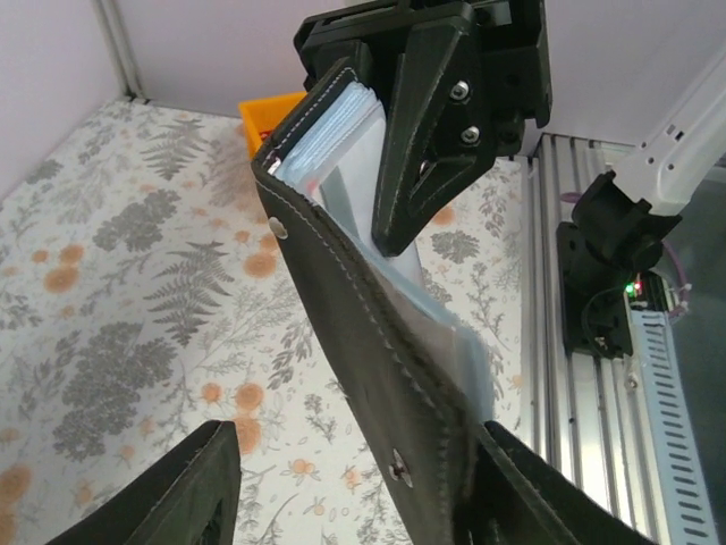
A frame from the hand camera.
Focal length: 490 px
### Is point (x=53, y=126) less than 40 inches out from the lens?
Yes.

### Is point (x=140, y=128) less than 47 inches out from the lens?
Yes.

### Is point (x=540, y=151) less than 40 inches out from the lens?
Yes.

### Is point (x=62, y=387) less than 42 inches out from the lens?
Yes.

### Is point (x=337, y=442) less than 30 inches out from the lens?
Yes.

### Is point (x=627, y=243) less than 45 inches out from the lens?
Yes.

